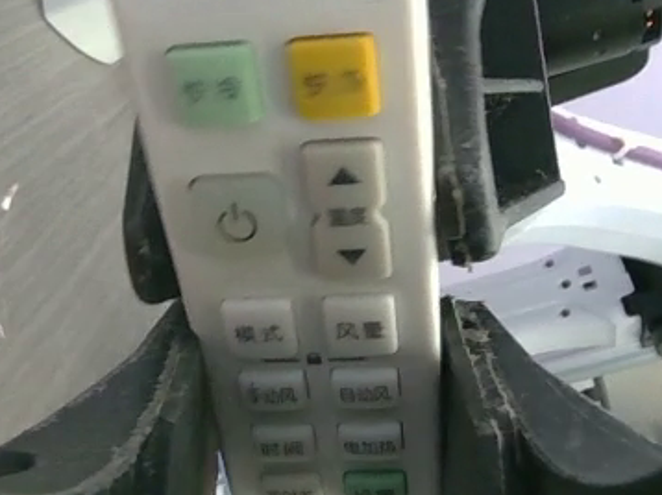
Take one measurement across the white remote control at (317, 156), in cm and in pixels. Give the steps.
True size ≈ 3.5 cm
Endpoints: (149, 163), (432, 152)
Size in the image = √((432 − 149)² + (163 − 152)²) = 283 px
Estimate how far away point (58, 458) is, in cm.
7.2
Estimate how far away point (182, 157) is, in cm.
9.8
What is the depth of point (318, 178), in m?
0.099
